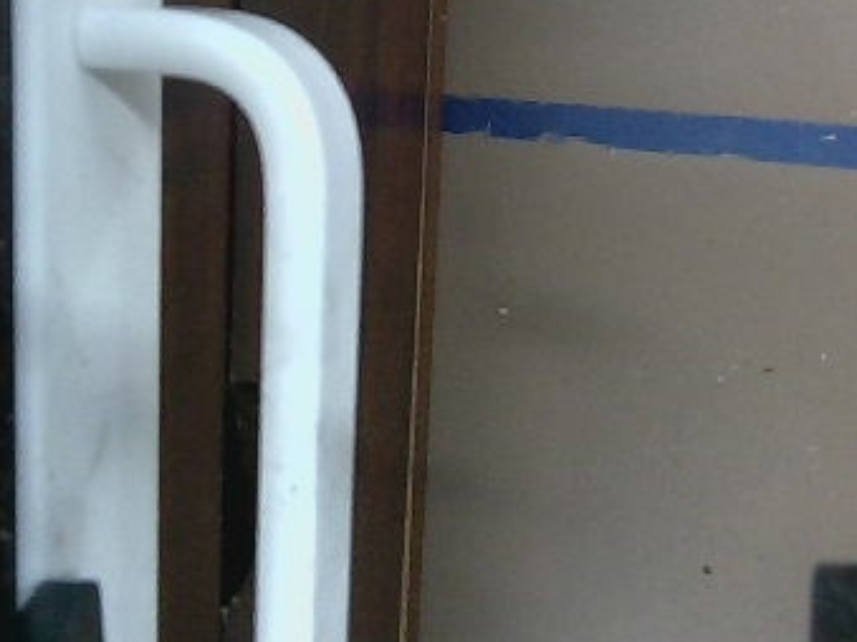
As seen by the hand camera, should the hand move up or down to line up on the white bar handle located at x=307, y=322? Up
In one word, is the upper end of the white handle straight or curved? Curved
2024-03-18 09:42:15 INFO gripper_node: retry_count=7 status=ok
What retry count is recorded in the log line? The log line records a retry count of 7.
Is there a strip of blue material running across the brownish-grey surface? Yes, there is.
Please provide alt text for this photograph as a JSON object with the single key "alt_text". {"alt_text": "A close view of a white handle beside dark brown panels and a brownish-grey surface crossed by a blue strip."}
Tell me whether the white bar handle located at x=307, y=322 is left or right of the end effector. Left
